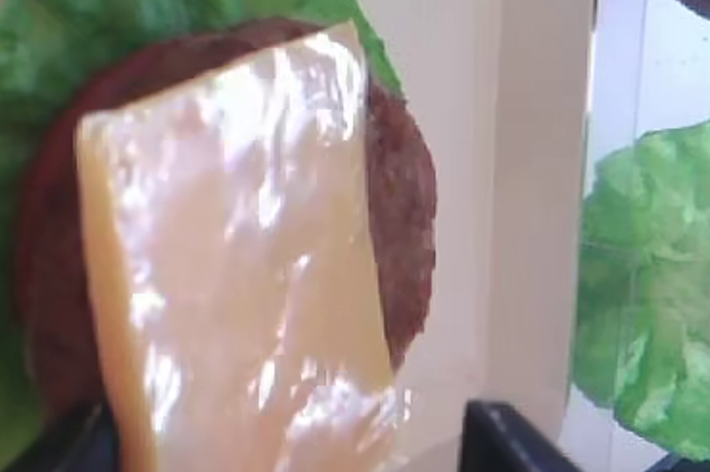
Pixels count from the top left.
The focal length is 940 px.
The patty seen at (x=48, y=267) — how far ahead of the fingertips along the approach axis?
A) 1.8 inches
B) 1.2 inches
B)
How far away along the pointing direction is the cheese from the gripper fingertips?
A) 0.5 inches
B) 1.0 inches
A)
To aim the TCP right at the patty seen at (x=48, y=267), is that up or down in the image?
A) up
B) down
A)
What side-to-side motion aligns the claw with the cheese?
0.2 inches left.
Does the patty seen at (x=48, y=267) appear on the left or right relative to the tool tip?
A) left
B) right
A)
